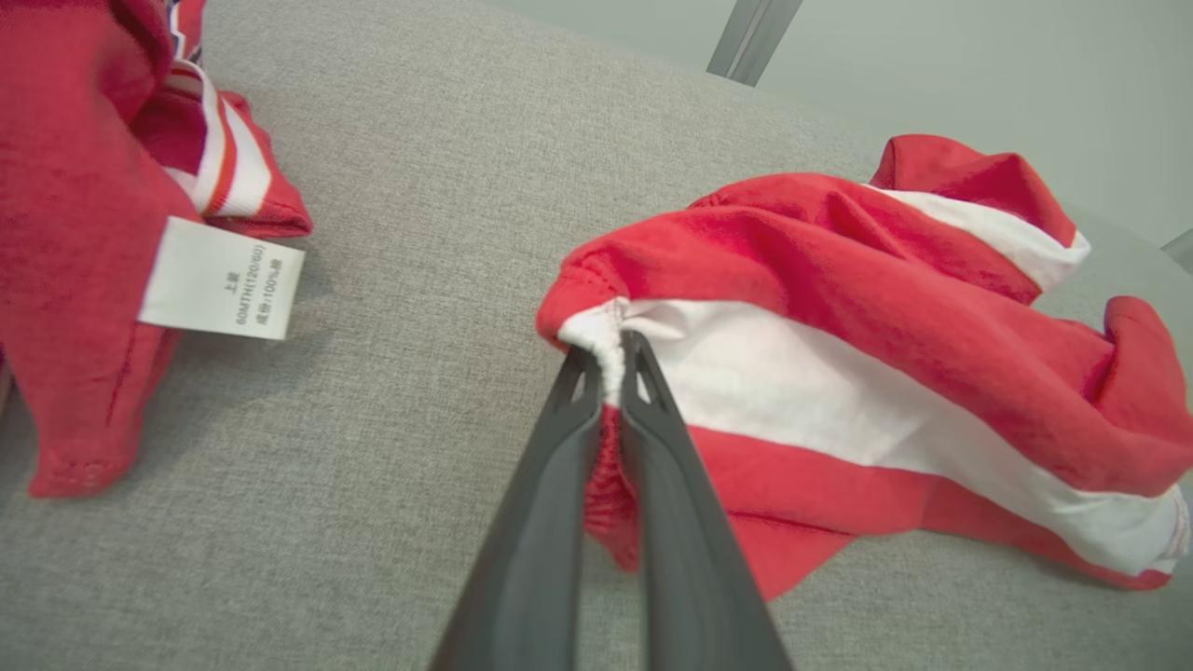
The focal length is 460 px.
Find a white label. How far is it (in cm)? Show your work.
Pixel: (221, 287)
Edges: (210, 331), (235, 234)
Size in pixels = sqrt((235 - 210)**2 + (331 - 234)**2) = 100 px
True size ~ 2.6 cm
Depth = focal length * true size / size in pixels = 460 * 2.6 / 100 = 12.0 cm
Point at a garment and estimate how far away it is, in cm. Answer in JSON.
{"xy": [900, 406], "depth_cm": 14.2}
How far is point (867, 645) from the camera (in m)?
0.149
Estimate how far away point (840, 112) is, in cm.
68.1
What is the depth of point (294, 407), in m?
0.141
